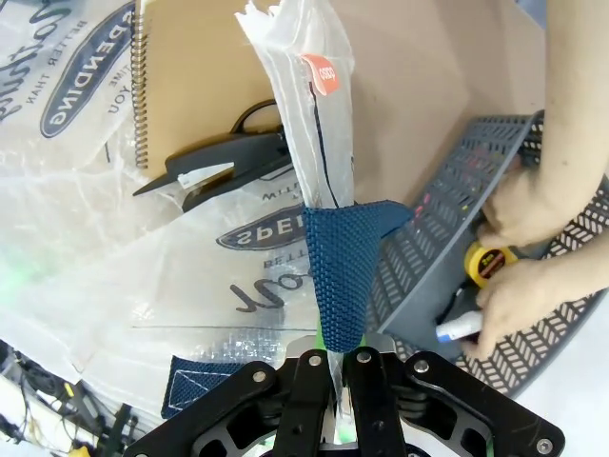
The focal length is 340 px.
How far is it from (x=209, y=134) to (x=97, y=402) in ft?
2.497

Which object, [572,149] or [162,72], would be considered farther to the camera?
[162,72]

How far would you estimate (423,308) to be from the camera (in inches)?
16.37

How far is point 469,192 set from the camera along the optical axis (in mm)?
267

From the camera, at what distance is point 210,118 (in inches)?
13.25

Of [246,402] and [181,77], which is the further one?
[181,77]

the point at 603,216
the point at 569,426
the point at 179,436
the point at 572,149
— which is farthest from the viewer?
the point at 569,426

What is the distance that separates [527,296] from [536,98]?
0.773ft

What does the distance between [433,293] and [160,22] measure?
450 millimetres

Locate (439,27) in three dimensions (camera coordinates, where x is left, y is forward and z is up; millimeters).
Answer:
(-143, 302, 222)

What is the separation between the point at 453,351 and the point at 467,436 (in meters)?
0.402

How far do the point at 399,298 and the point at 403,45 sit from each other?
9.97 inches

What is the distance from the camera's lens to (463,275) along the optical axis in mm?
398

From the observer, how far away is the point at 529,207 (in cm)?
26.8

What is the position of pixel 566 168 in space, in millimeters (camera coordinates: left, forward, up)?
(-209, 216, 53)

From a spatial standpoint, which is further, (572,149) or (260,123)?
(260,123)

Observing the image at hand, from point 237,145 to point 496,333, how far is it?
319 millimetres

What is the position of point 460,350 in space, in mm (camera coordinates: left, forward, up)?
(-215, 429, -160)

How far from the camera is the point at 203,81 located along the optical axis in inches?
12.70

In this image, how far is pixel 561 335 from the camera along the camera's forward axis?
0.977ft

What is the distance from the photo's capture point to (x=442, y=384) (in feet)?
0.294

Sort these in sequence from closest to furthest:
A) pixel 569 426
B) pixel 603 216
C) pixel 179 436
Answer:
1. pixel 179 436
2. pixel 603 216
3. pixel 569 426

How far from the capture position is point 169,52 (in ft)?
1.016
